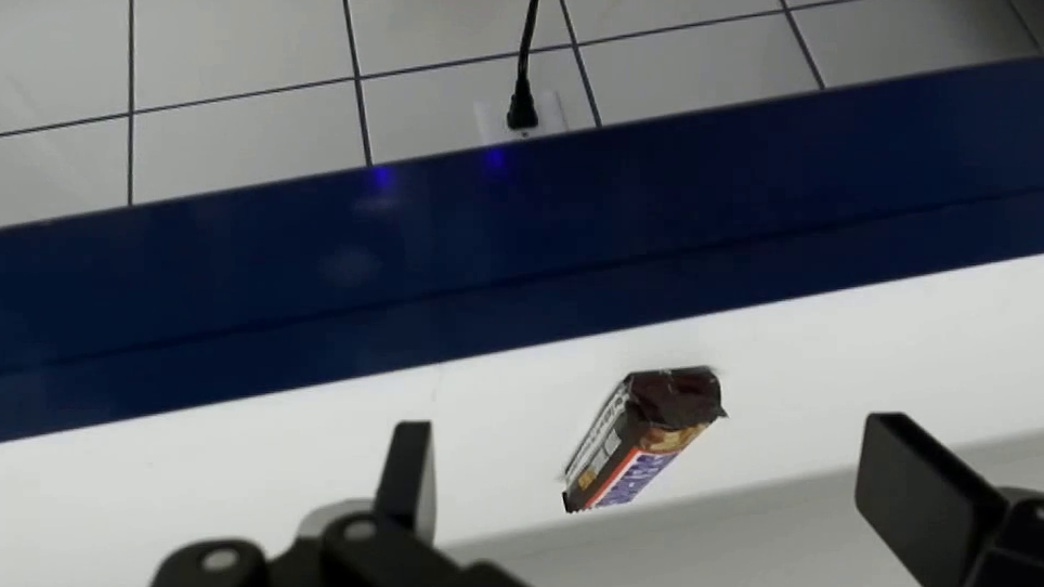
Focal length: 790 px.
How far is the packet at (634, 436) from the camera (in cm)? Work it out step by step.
Real size ≈ 3.0 cm
Opposite edges: (605, 402), (663, 468)
Size in the image = √((663 - 605)² + (468 - 402)²) = 88 px
Depth = focal length × real size / size in the image = 790 × 3.0 / 88 = 26.9 cm
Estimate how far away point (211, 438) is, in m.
0.243
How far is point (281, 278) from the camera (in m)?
0.238
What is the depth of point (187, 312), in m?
0.234
